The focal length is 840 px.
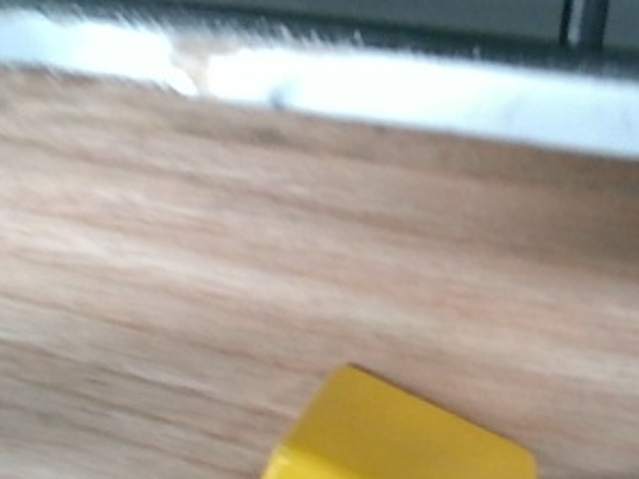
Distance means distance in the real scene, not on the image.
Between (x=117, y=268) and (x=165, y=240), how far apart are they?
14mm

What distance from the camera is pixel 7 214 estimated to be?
0.19m

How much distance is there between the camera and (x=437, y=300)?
17.9 cm

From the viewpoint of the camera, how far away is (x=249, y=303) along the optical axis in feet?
0.61

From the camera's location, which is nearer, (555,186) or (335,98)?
(335,98)

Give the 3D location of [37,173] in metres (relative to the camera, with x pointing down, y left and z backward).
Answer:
(-0.014, 0.063, -0.190)

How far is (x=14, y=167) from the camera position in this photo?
0.19m

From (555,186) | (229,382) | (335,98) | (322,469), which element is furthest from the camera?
(229,382)

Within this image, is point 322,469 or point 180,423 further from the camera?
point 180,423

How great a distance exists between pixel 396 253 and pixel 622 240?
0.154 feet

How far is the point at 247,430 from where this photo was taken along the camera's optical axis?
0.19 metres

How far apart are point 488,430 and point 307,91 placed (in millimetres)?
104

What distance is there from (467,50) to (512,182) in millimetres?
56

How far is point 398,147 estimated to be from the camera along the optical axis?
0.17 m

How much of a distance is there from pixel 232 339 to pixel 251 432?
23 millimetres

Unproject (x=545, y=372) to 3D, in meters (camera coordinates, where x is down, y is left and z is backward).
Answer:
(0.029, -0.049, -0.178)

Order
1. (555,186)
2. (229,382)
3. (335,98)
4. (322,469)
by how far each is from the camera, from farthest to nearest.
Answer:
(229,382) → (555,186) → (322,469) → (335,98)

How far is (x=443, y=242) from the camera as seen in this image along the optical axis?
176 millimetres

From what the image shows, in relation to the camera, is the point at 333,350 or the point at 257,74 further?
the point at 333,350

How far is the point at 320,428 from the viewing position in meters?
0.16

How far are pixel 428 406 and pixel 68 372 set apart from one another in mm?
86

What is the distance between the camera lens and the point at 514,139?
104mm

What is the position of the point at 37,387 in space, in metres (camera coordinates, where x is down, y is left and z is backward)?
(0.036, 0.068, -0.202)
